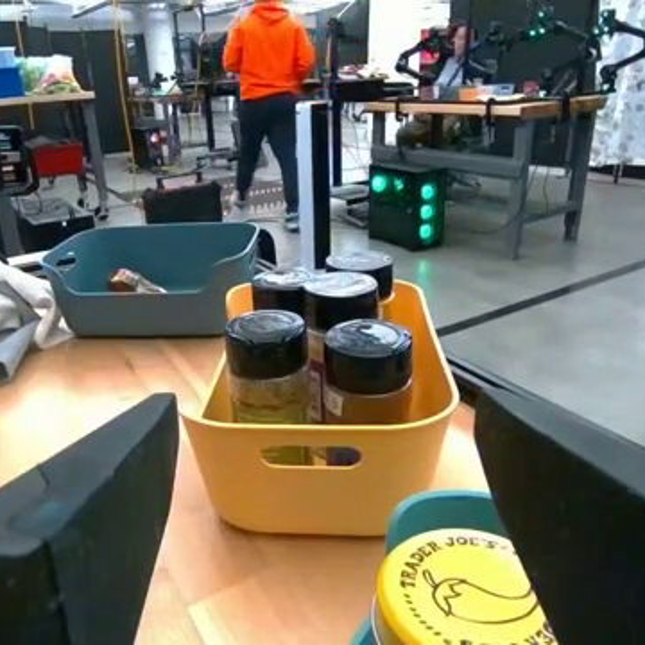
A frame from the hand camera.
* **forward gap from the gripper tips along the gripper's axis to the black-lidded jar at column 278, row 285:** 245 millimetres
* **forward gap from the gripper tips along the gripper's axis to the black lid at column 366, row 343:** 170 millimetres
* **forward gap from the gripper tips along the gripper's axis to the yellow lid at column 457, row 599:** 8 millimetres
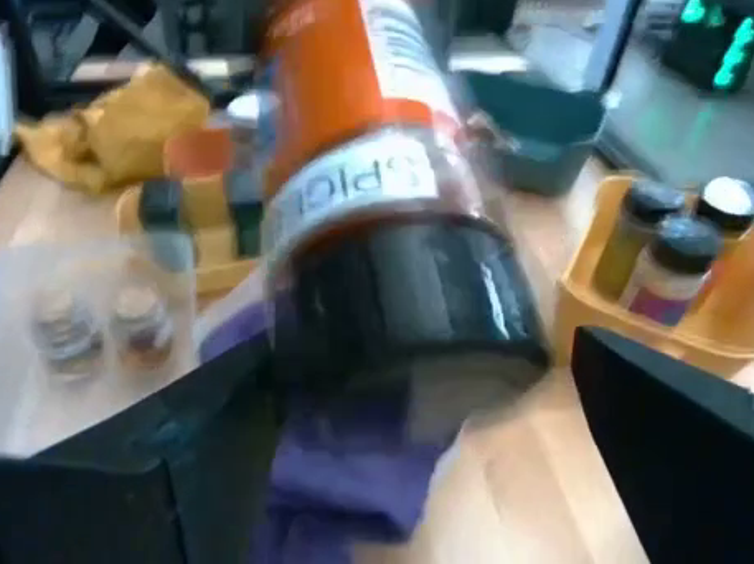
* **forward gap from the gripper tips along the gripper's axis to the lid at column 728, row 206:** 310 millimetres
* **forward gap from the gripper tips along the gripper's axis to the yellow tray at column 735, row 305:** 298 millimetres
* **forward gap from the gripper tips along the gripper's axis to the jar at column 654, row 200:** 327 millimetres
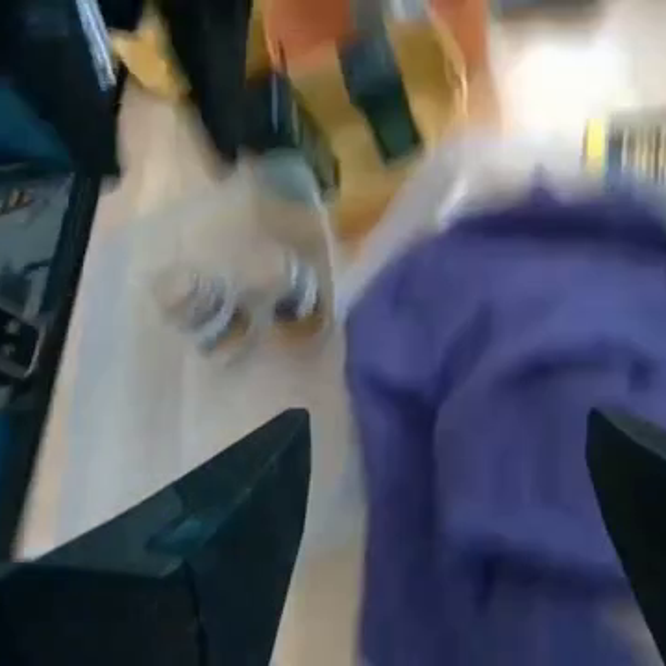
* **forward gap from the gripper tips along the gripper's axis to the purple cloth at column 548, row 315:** 130 millimetres
